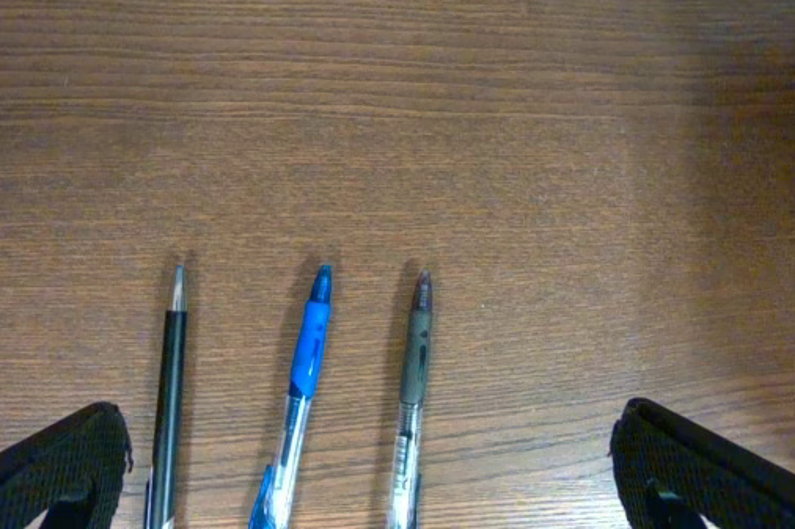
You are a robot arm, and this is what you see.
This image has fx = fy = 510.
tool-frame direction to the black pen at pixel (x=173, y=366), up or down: down
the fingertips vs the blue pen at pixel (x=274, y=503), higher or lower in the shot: higher
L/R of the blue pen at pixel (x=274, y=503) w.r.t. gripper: left
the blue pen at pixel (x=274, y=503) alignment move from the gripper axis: left: 4.2 cm, down: 12.1 cm
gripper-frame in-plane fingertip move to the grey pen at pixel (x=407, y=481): right: 1.5 cm, down: 11.6 cm
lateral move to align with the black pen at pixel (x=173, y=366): left: 8.5 cm
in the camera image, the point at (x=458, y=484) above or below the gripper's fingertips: below
